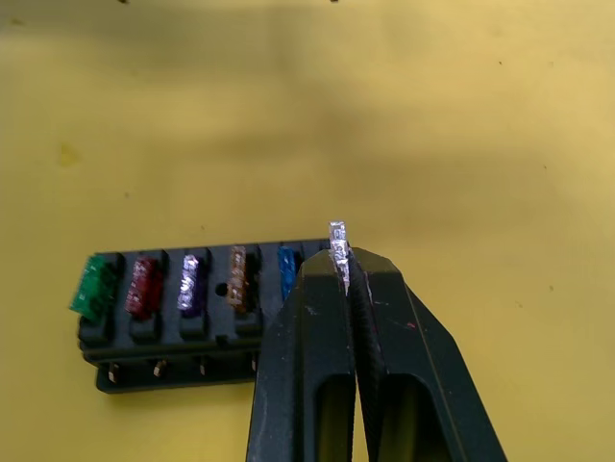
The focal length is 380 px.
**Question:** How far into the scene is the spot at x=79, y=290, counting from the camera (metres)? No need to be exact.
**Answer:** Depth: 0.11 metres.

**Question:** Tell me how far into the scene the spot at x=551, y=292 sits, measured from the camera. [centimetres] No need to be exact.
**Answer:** Close to 16 centimetres.

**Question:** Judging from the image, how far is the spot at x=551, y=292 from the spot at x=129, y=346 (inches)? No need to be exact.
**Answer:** 7 inches

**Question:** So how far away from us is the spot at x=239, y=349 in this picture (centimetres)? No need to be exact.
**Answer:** Depth: 12 centimetres.

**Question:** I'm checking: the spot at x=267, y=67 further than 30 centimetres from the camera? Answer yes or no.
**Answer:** no

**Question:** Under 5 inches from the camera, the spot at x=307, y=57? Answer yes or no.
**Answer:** no

